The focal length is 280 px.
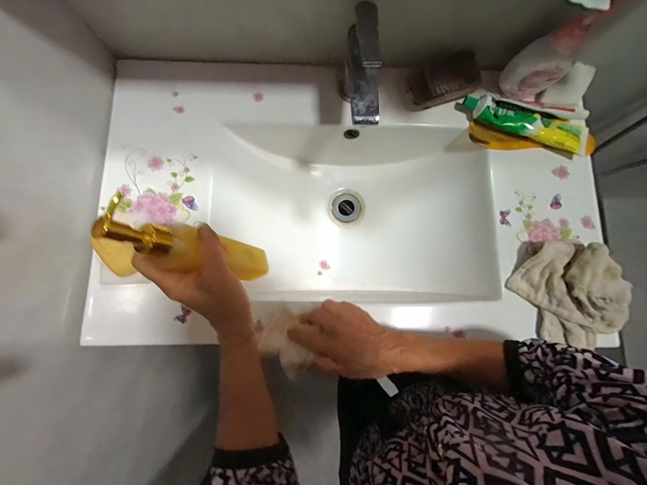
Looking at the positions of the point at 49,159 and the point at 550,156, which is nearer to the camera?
the point at 49,159

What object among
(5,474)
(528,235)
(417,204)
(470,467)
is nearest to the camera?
(470,467)

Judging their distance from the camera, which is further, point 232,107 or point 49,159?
point 232,107

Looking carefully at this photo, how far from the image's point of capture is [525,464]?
0.204 m

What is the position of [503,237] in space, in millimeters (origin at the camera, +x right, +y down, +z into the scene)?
(293, -8, 456)

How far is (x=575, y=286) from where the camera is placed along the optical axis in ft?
1.298

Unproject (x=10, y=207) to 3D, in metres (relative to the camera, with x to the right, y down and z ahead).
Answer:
(-0.365, -0.040, 0.327)

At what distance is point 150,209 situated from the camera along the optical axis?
1.435ft

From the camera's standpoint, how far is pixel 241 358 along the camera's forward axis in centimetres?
28.8

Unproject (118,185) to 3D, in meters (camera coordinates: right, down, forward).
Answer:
(-0.325, -0.090, 0.444)

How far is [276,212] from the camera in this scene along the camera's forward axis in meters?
0.544

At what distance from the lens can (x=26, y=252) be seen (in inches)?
13.76

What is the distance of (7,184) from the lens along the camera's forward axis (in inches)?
12.67

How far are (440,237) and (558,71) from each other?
0.981 ft

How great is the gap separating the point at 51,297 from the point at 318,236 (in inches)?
16.45

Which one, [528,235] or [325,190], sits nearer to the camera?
[528,235]

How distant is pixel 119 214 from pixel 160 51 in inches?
10.64

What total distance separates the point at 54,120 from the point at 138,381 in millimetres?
488

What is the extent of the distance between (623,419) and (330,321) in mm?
266

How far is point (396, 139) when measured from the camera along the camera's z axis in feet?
1.731

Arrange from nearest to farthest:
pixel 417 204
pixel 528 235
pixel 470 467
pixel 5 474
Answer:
pixel 470 467
pixel 5 474
pixel 528 235
pixel 417 204

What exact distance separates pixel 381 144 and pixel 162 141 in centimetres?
38.6

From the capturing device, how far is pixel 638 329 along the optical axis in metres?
1.256
